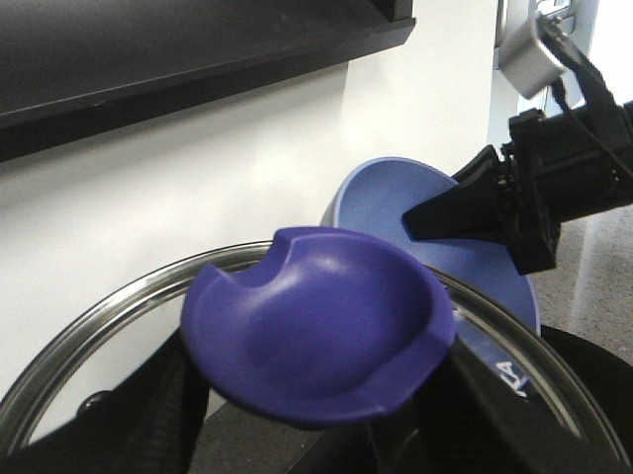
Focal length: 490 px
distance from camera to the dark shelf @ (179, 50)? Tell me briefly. 28.5 centimetres, roughly.
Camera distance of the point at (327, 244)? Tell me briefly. Around 13.3 centimetres.
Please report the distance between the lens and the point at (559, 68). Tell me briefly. 28.2 centimetres, roughly.
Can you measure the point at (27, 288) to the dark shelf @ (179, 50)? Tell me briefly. Looks like 17.6 centimetres.
